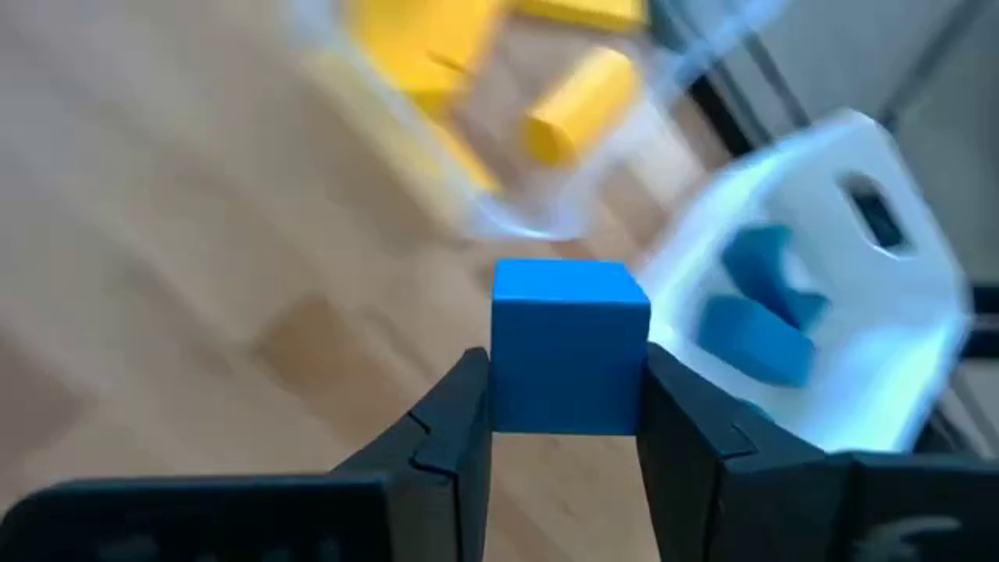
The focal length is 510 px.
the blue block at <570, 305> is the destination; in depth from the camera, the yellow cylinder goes closer
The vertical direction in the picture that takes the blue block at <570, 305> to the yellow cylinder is up.
